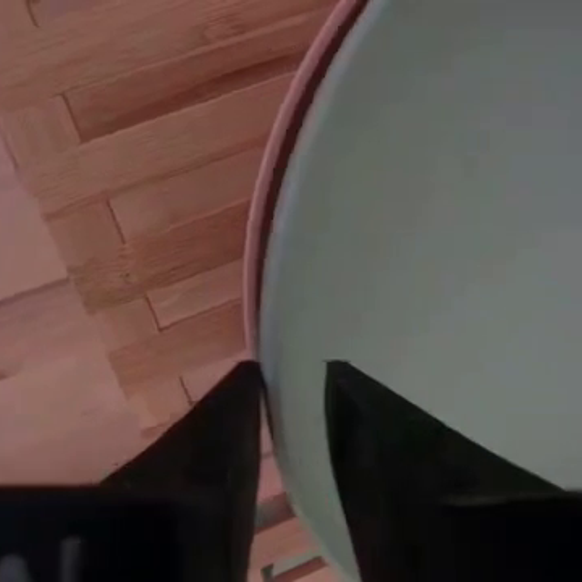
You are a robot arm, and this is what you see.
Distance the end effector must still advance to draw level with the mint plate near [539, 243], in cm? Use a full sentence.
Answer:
The gripper's remaining advance to be level with the mint plate near [539, 243] is 4.6 centimetres.
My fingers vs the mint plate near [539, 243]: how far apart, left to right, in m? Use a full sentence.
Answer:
The off-center distance of the mint plate near [539, 243] from the gripper centerline is 0.070 metres right.
